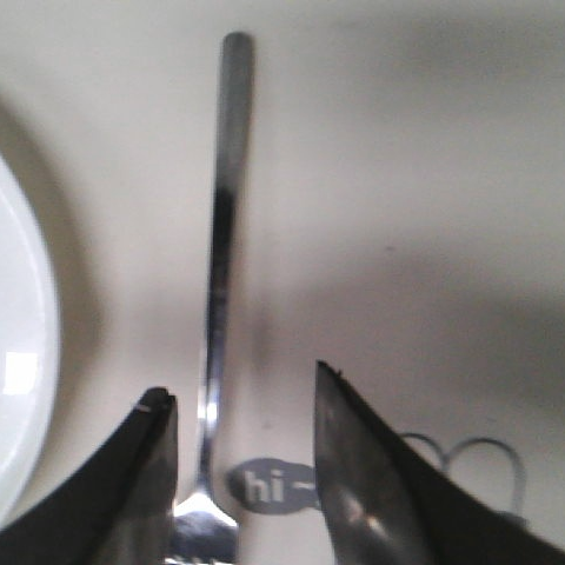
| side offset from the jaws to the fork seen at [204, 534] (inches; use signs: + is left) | 0.5 |
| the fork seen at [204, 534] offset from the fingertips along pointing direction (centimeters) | 3.5 |
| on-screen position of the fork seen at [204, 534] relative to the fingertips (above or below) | below |
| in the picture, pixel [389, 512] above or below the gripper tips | below |
